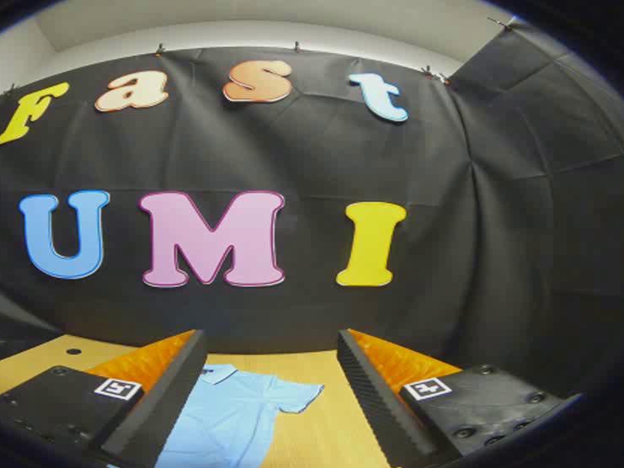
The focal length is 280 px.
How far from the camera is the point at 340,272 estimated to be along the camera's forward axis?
0.748 meters

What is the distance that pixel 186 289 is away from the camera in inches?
26.06

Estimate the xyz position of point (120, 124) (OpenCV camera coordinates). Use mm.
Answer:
(-551, -372, 579)

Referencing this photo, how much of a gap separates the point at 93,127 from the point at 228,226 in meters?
0.562

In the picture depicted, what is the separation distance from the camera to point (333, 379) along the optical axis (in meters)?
0.673

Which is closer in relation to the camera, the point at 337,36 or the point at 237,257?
the point at 237,257

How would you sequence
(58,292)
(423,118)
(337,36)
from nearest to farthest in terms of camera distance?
(58,292) < (423,118) < (337,36)

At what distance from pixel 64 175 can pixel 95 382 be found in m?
0.811

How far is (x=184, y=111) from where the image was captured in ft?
2.011

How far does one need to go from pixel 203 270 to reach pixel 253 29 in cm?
124.9

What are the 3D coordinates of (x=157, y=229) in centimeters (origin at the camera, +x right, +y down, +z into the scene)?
(-40.0, -1.2, 62.0)

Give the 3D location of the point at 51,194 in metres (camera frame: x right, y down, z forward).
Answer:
(-0.730, -0.125, 0.487)

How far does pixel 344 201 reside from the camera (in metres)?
0.722

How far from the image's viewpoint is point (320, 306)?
746 millimetres

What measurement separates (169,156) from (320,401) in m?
0.823

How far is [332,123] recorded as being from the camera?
27.52 inches

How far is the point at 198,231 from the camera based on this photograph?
25.43 inches

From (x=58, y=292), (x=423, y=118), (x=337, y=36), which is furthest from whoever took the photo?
(x=337, y=36)

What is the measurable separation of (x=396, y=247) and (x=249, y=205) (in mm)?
446

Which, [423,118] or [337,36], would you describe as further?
[337,36]

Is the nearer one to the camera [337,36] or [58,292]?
[58,292]

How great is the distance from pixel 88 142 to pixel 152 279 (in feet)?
1.673

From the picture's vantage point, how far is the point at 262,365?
0.723 metres
